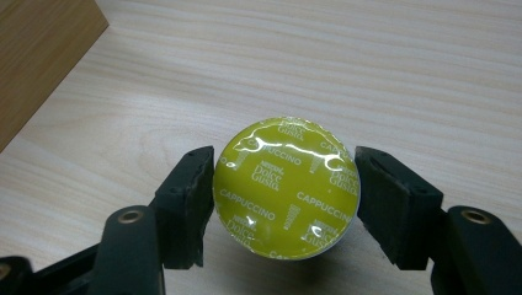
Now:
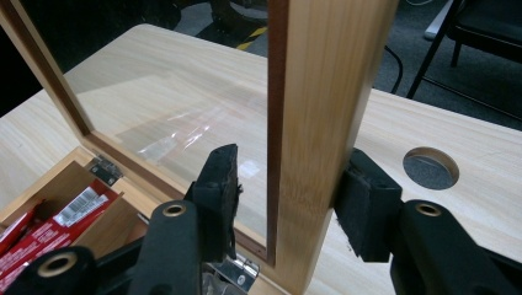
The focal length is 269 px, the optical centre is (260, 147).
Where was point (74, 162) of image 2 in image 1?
out of view
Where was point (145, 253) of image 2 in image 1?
on the gripper
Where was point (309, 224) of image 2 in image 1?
moved
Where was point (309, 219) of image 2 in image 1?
moved
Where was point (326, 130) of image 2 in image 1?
moved
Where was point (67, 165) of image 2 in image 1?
out of view
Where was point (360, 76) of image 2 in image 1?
moved
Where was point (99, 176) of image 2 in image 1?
out of view
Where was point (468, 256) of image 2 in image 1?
on the gripper
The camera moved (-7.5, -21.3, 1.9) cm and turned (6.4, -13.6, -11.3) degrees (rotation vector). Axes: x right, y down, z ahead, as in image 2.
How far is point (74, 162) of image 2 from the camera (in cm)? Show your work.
Match in image 1: out of view, so can't triangulate
Estimated depth ≈ 23.3 cm
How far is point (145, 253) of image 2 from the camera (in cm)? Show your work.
Match in image 1: it moves with the camera, so can't triangulate
Estimated depth ≈ 5.4 cm
